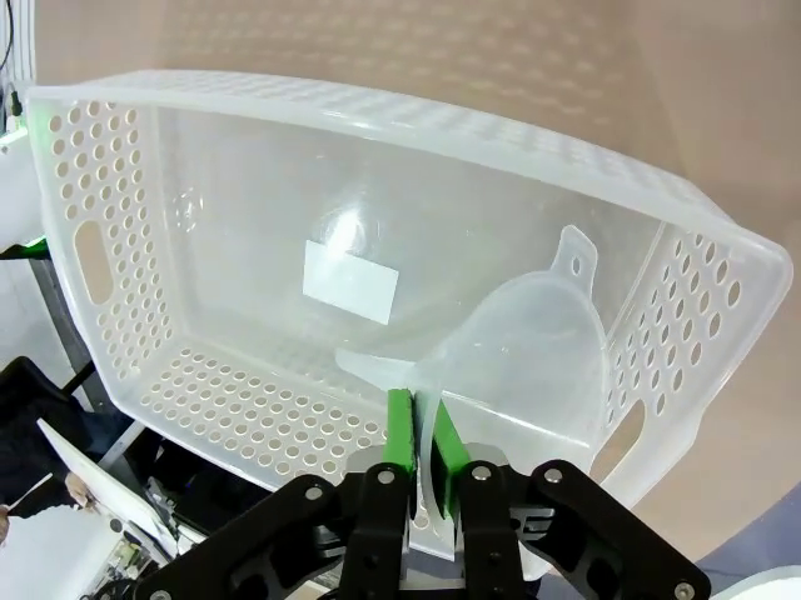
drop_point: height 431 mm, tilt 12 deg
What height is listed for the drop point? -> The drop point's height is listed as 431 mm.
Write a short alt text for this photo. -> Robot gripper holding a funnel over a plastic basket
I'd like the distance from the camera to the white label located at (352, 279). -> ~23.2 centimeters
Please compute the straight-line distance between the white label located at (352, 279) and the white perforated basket located at (102, 225). -> ~13.7 centimeters
What size is the white label located at (352, 279) along its longest edge? -> ~5.1 centimeters
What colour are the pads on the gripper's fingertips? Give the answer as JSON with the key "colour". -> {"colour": "green"}
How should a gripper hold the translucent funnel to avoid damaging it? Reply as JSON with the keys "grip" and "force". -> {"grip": "pinch the rim or the hanging tab", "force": "gentle"}
